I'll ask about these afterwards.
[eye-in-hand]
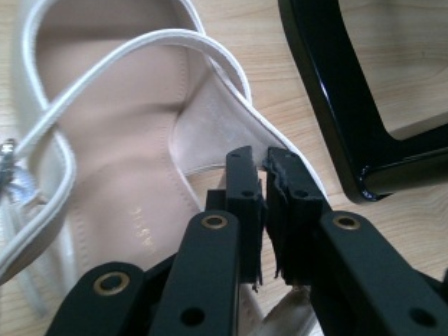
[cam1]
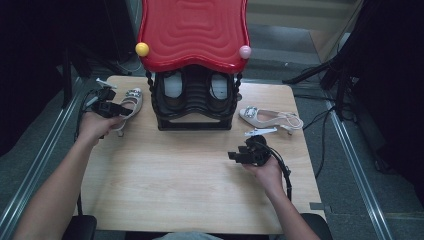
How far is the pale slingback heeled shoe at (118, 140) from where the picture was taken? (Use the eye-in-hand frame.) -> Approx. 13.6 centimeters.
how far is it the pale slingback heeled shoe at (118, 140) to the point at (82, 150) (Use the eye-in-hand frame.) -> Approx. 1.6 centimeters.
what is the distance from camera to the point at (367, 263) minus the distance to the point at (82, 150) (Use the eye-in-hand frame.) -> Approx. -6.5 centimeters.
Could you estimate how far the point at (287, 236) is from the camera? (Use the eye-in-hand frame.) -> Approx. 8.3 centimeters.
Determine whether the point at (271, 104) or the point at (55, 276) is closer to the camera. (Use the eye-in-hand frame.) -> The point at (55, 276).
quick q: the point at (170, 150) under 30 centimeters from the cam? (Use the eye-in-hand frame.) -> Yes.
